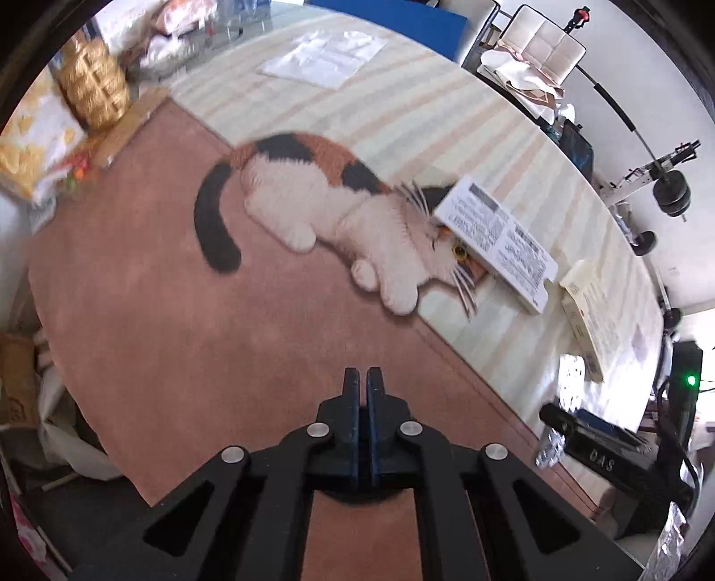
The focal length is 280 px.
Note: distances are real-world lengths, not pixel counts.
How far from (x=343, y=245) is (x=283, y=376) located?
11.7 cm

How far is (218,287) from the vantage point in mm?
203

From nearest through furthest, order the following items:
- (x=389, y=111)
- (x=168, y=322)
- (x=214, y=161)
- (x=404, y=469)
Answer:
(x=404, y=469) < (x=168, y=322) < (x=214, y=161) < (x=389, y=111)

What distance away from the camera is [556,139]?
118.6 cm

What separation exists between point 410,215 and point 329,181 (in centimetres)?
8.1

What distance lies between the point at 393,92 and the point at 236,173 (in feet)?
0.717

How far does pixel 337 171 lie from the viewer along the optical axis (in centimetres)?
23.7

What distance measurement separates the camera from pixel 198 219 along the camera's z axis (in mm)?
209

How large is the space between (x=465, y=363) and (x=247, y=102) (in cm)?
36.4

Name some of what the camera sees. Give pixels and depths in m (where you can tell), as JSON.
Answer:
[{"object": "white sheet", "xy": [321, 58]}, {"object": "cat-print mat", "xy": [313, 196], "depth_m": 0.229}]

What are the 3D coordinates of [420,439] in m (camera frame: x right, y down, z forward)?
(0.017, 0.038, 0.069)

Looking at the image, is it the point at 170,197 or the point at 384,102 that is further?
the point at 384,102

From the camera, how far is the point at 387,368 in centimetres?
21.5

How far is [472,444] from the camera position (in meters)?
0.214

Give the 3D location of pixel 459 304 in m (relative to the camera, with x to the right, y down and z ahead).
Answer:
(0.089, 0.001, 0.234)

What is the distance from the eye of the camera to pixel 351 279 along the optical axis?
0.222m

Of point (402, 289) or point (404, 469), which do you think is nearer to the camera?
point (404, 469)

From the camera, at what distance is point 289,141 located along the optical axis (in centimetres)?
23.6
